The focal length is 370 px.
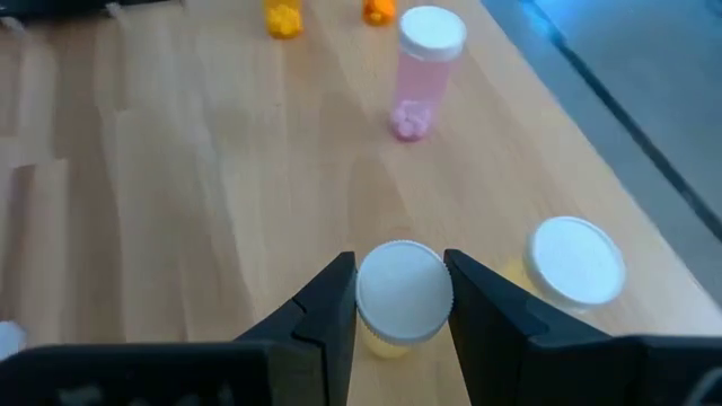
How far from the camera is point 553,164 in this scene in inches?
7.82

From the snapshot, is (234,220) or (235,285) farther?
(235,285)

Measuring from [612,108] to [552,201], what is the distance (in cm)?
179.3

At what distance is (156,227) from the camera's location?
0.316 metres

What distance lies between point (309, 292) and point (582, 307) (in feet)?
0.234

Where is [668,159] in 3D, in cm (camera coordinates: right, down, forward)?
(125.0, -18.4, 150.3)

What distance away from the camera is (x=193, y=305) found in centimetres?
28.9

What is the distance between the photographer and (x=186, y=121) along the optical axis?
14.63 inches

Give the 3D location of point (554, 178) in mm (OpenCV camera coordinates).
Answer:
(99, -13, 194)

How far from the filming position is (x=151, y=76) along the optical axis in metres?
0.397

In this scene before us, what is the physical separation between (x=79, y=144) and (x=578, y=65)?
1988mm

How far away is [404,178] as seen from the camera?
0.610ft

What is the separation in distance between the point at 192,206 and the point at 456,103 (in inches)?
9.72

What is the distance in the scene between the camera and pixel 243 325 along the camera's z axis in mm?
285

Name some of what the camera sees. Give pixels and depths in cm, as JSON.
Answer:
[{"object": "yellow bottle", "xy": [402, 303], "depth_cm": 8.8}, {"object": "shelf", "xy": [203, 169], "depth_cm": 34.7}]

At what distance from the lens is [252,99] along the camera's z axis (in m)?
0.201

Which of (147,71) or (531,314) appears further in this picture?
(147,71)

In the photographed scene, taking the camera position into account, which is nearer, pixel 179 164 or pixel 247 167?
pixel 247 167
